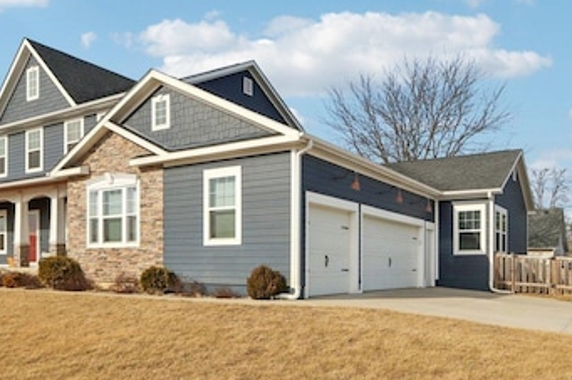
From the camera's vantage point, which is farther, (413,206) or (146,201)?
(413,206)

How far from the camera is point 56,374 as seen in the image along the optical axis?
7334mm

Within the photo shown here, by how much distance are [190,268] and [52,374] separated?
301 inches

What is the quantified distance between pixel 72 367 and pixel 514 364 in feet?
17.8

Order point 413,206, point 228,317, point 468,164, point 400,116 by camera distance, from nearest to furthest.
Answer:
point 228,317 < point 413,206 < point 468,164 < point 400,116

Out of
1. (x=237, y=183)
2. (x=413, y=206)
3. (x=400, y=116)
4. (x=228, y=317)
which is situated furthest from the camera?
(x=400, y=116)

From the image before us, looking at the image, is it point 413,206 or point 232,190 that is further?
point 413,206

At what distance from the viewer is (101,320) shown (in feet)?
33.1

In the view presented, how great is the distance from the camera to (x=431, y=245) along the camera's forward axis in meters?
21.4

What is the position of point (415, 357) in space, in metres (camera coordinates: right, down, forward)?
(1.62, 2.10, 7.56)

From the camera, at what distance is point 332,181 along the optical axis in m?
14.8

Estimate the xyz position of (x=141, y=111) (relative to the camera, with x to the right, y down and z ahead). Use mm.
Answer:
(-4087, -2231, 17433)

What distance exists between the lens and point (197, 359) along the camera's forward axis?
765 centimetres

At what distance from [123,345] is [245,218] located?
20.3 ft

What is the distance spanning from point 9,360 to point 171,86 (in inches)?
394

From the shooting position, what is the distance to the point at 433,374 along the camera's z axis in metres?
6.99

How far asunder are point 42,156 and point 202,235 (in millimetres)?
13387

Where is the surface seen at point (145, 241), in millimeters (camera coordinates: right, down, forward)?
(-3677, 1364, 15987)

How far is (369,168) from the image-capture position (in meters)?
16.5

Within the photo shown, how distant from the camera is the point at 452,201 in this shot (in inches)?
867

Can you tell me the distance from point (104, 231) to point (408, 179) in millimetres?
9109

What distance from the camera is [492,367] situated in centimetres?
723
